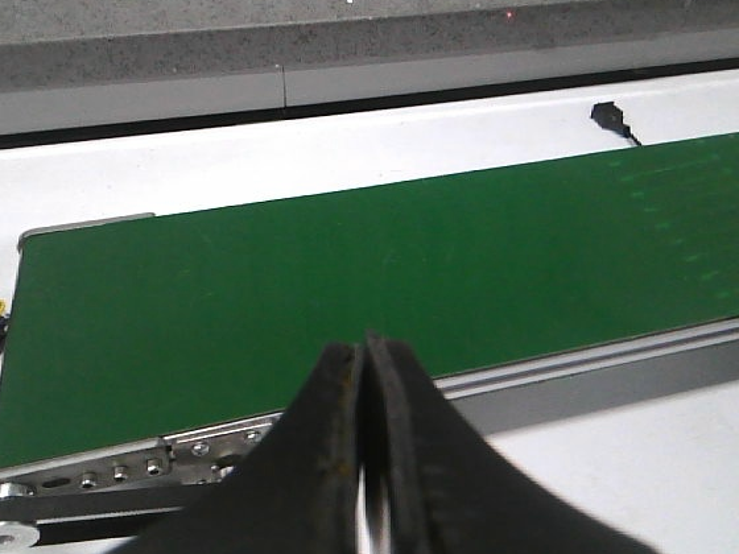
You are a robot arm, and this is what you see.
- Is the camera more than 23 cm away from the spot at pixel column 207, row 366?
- yes
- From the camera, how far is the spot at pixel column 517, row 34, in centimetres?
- 56.6 cm
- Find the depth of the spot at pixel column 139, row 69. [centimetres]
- 51.6 cm
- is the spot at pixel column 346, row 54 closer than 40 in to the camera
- yes
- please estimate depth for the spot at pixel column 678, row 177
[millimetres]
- 435 mm
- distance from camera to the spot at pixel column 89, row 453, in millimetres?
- 298 mm
